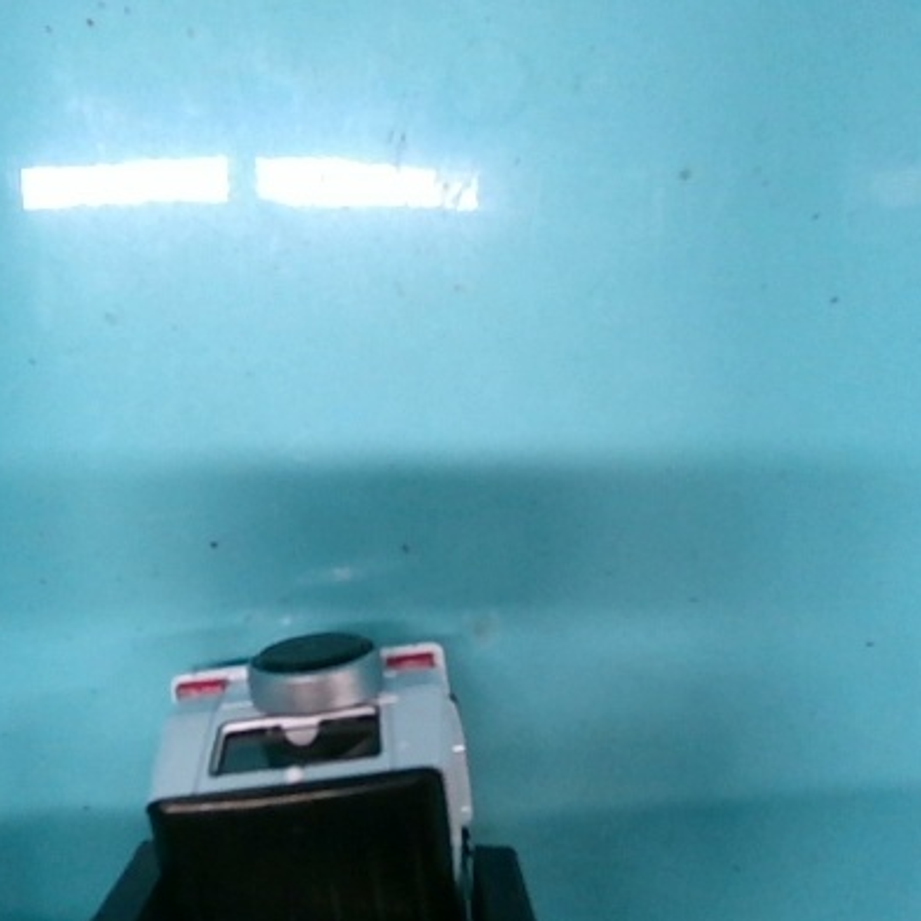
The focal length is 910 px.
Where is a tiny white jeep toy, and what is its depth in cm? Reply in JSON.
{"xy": [308, 903], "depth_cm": 13.3}
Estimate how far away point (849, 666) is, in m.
0.18
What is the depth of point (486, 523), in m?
0.17
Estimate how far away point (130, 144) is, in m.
0.16
